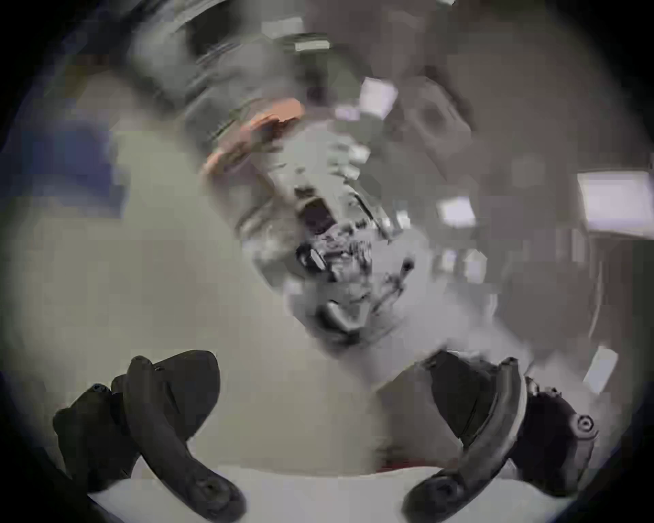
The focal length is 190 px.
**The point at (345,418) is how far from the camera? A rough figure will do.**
0.57 m

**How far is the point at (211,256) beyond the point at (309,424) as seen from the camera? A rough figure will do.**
0.30 m

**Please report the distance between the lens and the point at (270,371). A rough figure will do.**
0.54 m

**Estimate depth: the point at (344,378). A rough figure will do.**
0.85 m

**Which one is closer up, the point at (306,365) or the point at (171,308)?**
The point at (171,308)

